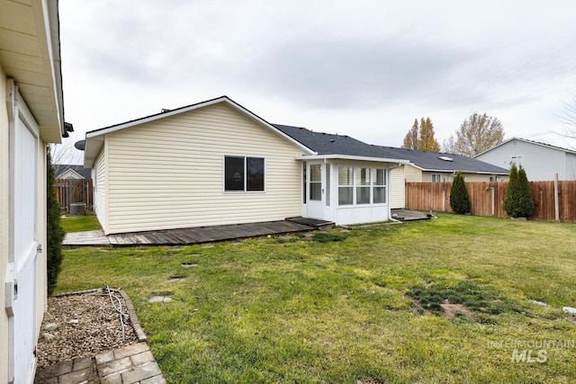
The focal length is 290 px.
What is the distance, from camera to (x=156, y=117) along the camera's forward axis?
7.95 meters

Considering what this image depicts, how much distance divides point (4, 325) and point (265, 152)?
9.00m

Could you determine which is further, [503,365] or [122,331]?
[122,331]

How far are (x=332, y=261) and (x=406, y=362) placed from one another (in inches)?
129

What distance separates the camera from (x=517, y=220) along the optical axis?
1199 centimetres

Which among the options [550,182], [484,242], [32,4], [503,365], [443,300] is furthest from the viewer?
[550,182]

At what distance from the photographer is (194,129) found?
28.8ft

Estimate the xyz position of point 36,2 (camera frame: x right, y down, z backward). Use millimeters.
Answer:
(-853, -644, -982)

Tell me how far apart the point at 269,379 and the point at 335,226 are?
796 centimetres

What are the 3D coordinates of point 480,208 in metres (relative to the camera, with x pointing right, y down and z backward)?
(9.35, 0.79, -14.09)

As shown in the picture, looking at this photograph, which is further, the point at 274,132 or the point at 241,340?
the point at 274,132

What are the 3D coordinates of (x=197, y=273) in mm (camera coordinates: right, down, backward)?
(-1458, 1320, -4668)

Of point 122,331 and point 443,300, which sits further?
point 443,300

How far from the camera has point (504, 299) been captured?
3.61 metres

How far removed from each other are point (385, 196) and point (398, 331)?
931 cm

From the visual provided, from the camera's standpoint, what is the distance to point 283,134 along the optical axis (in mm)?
10188

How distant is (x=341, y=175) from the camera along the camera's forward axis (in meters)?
10.2

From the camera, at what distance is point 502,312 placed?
3238 millimetres

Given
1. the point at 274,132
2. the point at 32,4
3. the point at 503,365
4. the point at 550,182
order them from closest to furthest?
the point at 32,4 → the point at 503,365 → the point at 274,132 → the point at 550,182

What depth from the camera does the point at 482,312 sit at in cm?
326

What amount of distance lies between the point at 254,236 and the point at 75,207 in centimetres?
991

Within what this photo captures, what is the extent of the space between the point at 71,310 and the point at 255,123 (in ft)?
25.3

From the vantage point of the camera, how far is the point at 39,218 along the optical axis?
2730mm
